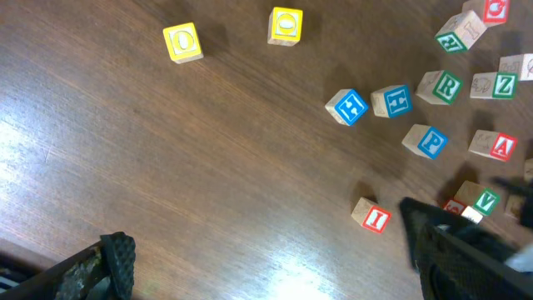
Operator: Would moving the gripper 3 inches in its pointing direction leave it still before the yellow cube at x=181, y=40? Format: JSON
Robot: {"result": true}
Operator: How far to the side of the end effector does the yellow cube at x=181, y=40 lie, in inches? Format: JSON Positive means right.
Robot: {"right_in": -3.2}
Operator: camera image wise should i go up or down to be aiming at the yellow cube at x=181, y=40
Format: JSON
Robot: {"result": "up"}
